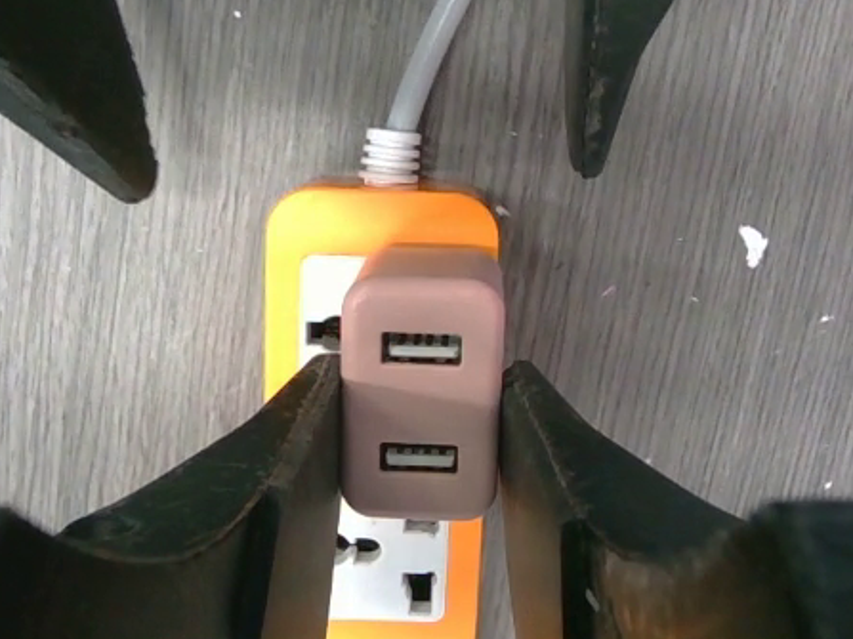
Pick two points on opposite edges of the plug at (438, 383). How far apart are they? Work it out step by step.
Physical size ≈ 2.5 cm
Edge pixels: (342, 379), (501, 386)
Size in pixels = √((501 − 342)² + (386 − 379)²) = 159 px
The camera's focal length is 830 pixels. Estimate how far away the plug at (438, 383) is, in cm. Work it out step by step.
Depth = focal length × physical size / size in pixels = 830 × 2.5 / 159 = 13.1 cm
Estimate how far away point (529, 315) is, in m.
0.206
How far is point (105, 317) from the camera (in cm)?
20.4
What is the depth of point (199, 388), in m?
0.208
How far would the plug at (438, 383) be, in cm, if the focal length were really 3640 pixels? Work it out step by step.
Depth = focal length × physical size / size in pixels = 3640 × 2.5 / 159 = 57.2 cm
